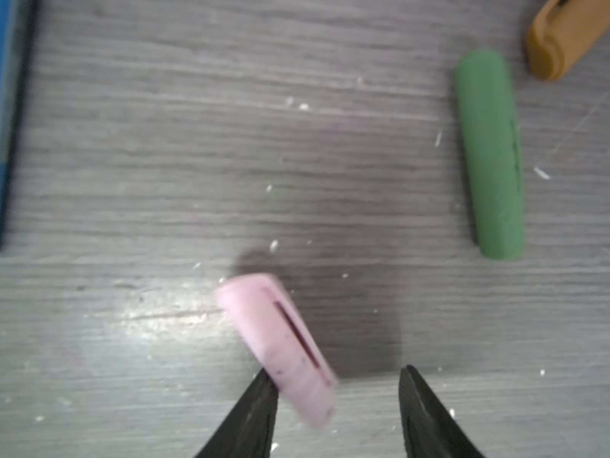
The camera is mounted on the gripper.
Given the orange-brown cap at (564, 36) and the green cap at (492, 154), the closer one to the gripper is the green cap.
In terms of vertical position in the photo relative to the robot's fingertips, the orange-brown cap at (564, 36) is further up.
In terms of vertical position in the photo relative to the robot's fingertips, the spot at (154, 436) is further down.
